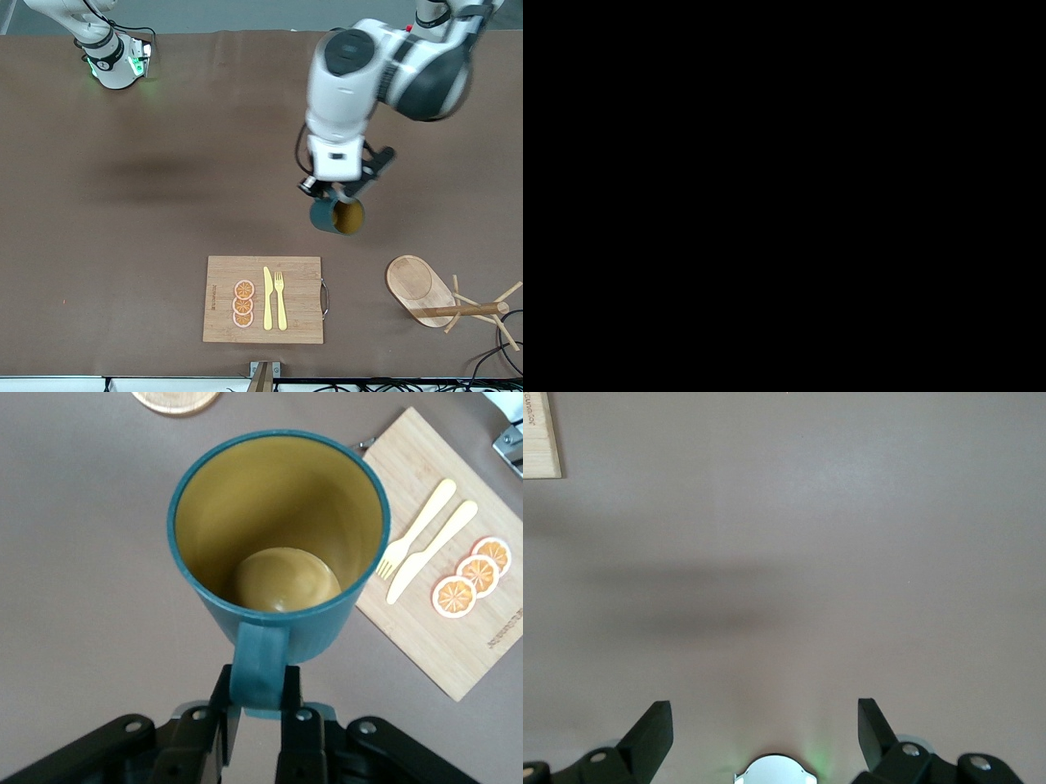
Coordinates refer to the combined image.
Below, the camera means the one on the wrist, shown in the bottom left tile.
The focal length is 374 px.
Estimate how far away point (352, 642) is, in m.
0.512
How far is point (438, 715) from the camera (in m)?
0.522
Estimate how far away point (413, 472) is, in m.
0.494
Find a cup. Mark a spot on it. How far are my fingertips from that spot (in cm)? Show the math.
Where the fingertips would meet: pixel (260, 701), depth ≈ 16.4 cm
Cup: pixel (281, 547), depth ≈ 22.1 cm
Forward = object depth − fingertip depth = 22.1 − 16.4 = 5.7 cm
Right of the fingertips ≈ 0.9 cm
Down from the fingertips ≈ -7.0 cm
Distance = √(forward² + right² + down²) = √(5.7² + 0.9² + (-7.0)²) = 9.1 cm
